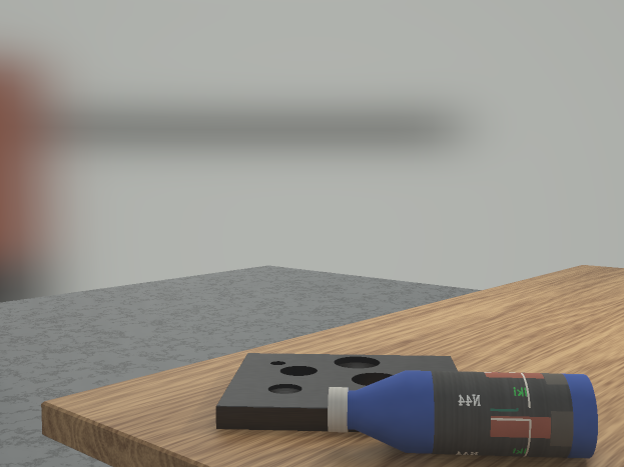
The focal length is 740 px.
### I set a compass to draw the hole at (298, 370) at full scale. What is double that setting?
0.032m

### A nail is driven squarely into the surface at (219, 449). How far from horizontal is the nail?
90°

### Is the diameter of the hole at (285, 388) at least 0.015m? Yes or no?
yes

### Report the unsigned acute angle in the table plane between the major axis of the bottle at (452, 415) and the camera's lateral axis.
5°

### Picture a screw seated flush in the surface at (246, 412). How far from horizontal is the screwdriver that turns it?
1°

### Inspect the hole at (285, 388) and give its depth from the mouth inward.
0.004m

